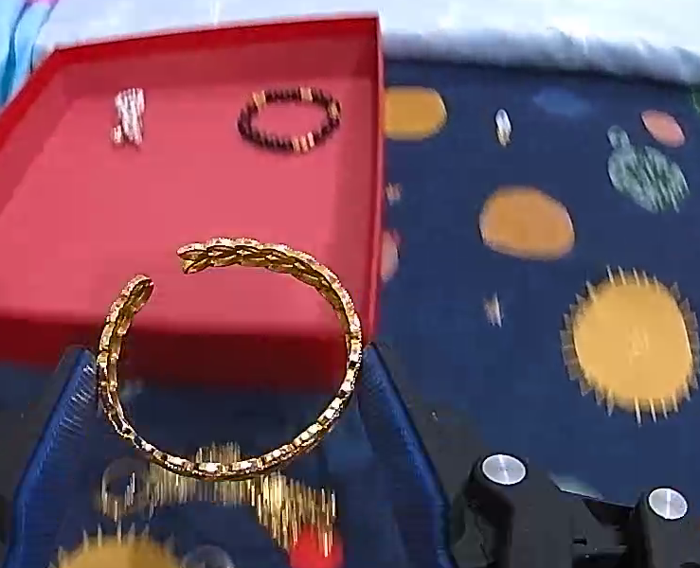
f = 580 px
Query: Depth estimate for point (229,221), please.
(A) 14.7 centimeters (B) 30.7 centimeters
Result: (B)
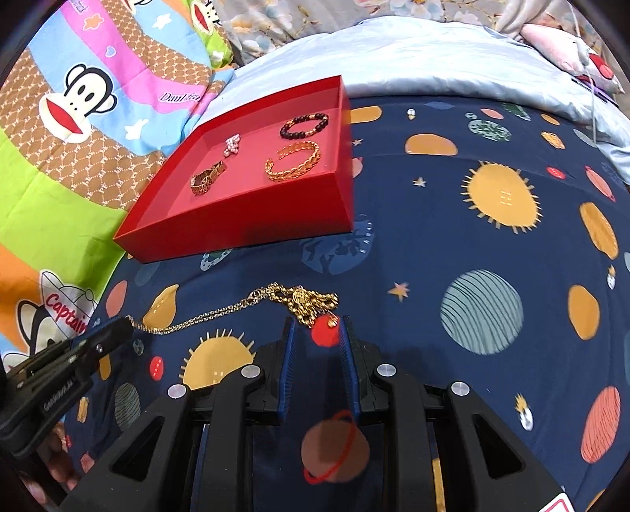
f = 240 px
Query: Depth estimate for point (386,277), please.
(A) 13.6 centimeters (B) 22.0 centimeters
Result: (A)
